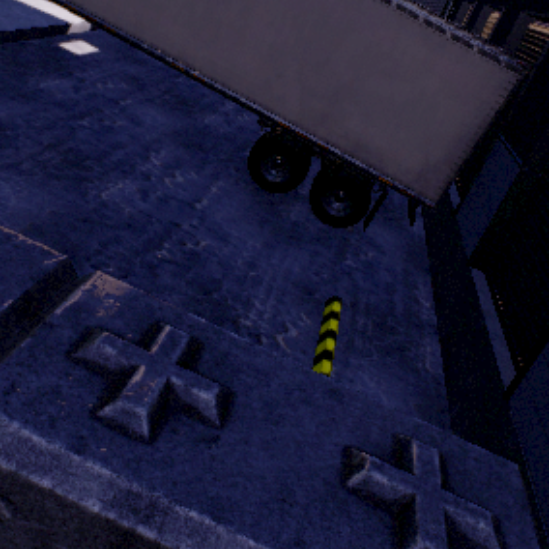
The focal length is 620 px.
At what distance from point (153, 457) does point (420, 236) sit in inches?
455

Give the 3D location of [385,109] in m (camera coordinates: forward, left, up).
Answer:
(10.03, -1.86, 2.80)

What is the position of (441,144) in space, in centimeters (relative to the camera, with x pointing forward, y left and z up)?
(1013, -279, 223)

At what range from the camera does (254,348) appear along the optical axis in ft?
8.45

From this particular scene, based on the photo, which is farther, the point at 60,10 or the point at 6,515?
the point at 60,10

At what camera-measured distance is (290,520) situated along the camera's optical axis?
1.96 m

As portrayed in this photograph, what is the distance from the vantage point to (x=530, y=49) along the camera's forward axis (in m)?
10.7

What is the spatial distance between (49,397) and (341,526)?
0.97 m

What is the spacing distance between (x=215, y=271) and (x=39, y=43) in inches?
293

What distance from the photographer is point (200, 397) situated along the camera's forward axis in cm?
217

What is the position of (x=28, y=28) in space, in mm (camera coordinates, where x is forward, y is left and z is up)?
(11096, 4697, 4714)

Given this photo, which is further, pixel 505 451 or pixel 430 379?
pixel 430 379

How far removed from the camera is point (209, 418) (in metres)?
2.15

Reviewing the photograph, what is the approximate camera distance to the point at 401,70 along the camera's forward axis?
9717 millimetres

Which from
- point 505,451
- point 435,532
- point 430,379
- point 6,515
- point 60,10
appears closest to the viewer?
point 6,515

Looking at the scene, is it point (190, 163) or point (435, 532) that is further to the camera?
point (190, 163)

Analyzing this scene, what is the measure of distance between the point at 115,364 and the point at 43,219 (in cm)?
575

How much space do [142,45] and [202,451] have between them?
9.61m

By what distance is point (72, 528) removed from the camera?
1865 millimetres

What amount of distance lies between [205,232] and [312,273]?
172cm

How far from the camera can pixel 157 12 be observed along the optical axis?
392 inches

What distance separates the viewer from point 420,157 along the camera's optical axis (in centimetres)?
1030

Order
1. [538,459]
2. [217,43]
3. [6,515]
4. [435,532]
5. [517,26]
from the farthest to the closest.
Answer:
[517,26]
[217,43]
[538,459]
[435,532]
[6,515]
